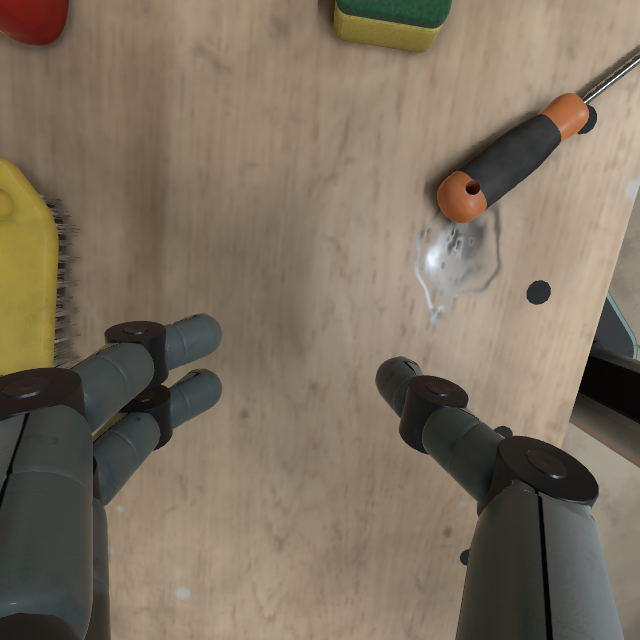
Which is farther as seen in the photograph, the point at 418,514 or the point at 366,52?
the point at 418,514

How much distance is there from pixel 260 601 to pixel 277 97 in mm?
414

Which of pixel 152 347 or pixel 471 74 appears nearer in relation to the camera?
pixel 152 347

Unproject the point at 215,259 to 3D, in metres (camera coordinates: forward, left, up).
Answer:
(0.239, 0.076, 0.044)

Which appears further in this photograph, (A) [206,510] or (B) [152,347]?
(A) [206,510]

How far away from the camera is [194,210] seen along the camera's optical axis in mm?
232

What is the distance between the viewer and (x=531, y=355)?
258mm

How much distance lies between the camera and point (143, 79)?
8.47 inches

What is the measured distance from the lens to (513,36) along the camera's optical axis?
21.5 cm

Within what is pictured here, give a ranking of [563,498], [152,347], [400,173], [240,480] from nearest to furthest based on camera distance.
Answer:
[563,498] < [152,347] < [400,173] < [240,480]

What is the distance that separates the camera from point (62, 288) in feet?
0.789

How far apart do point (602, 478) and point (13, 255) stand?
1.826m

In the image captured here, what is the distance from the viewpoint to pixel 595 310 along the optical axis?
0.252 meters

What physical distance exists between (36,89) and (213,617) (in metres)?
0.442

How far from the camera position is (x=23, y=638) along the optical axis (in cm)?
3.1

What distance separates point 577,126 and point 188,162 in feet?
0.828

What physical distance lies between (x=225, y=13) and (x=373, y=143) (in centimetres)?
12.3

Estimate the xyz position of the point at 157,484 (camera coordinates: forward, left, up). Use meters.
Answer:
(0.274, 0.135, -0.137)

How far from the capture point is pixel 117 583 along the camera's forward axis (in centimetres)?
29.2

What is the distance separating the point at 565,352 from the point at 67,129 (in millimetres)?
395

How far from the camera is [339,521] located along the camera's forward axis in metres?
0.285

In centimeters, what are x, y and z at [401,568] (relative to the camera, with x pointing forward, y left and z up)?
(29.6, -7.3, -22.4)

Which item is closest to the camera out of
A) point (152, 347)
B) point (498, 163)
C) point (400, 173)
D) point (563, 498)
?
point (563, 498)
